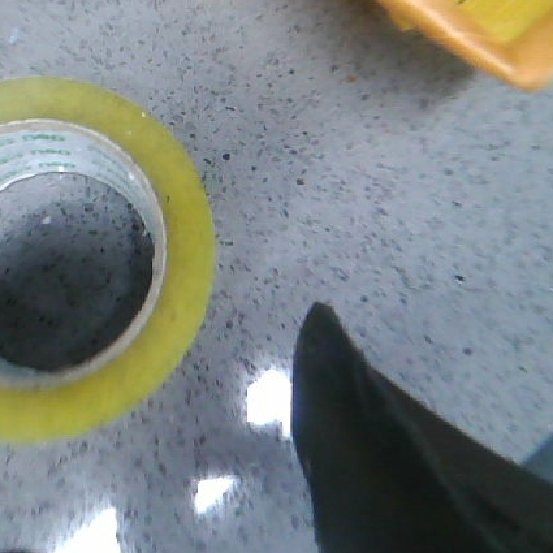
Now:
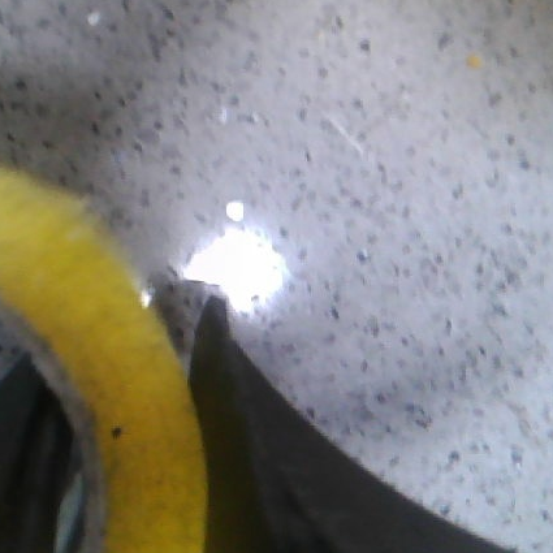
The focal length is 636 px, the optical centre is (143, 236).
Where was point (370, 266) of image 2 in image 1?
[303, 185]
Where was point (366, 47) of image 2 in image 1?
[292, 72]
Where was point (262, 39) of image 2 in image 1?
[237, 70]
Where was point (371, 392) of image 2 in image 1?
[309, 256]
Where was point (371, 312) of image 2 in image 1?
[306, 211]
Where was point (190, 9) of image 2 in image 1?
[198, 56]
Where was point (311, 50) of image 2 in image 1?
[262, 74]
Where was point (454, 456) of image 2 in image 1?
[363, 294]
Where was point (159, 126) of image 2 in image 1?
[182, 113]
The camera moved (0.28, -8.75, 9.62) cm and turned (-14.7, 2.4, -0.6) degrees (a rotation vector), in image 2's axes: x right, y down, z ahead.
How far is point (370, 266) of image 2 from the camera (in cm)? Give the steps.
In image 1: (303, 185)
Lens distortion: small
Corrected for the turn = (303, 185) rotated by (14.7, -2.4, 0.6) degrees = (284, 17)
Parallax in y = 17 - 266 = -249 px
Pixels from centre = 17 - 236 = -219 px
Depth = (focal length · move down - pixels from centre · move ahead) / parallax = (636 · (-8.75) - (-219) · 9.62) / (-249) = (-5565 - (-2106.78)) / (-249) = -3458.22 / (-249) = 13.9 cm
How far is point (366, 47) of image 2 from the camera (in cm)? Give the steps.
In image 1: (292, 72)
Lens distortion: small
Corrected for the turn = (292, 72) rotated by (14.7, -2.4, 0.6) degrees = (281, -115)
Parallax in y = -115 - 47 = -162 px
Pixels from centre = -115 - 236 = -351 px
Depth = (focal length · move down - pixels from centre · move ahead) / parallax = (636 · (-8.75) - (-351) · 9.62) / (-162) = (-5565 - (-3376.62)) / (-162) = -2188.38 / (-162) = 13.5 cm
